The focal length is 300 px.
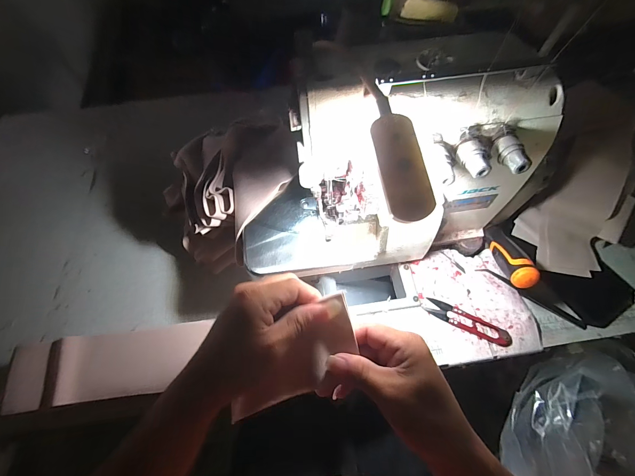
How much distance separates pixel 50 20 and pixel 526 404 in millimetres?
1937

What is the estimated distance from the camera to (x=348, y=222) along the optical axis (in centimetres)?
34.1

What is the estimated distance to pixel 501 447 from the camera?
0.370 metres

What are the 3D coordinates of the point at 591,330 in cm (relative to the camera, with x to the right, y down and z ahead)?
(34.5, 11.6, 37.5)

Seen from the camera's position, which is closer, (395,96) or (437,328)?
(395,96)

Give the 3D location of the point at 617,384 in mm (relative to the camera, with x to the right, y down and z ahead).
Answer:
(365, 178, 363)

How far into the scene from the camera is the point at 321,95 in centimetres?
22.5

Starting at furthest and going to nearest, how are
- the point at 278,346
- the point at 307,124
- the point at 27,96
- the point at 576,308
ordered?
the point at 27,96
the point at 576,308
the point at 307,124
the point at 278,346

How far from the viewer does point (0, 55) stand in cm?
100.3

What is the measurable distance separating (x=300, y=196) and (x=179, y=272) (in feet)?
0.680

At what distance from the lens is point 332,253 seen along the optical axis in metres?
0.361

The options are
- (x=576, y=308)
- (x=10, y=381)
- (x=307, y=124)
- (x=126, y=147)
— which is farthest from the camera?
(x=126, y=147)

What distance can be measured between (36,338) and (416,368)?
454 millimetres

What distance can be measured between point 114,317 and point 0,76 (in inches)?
47.08

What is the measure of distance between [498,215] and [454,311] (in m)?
0.140

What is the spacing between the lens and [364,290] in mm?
494

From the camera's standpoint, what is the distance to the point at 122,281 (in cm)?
41.4

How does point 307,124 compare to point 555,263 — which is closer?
point 307,124

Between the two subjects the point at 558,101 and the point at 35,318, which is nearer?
the point at 558,101

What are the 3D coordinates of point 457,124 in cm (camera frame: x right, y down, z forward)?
(12.1, -9.8, 25.7)

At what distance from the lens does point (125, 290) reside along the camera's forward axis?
40.9 cm

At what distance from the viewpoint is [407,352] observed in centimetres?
21.5

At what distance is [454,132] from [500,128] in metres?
0.039
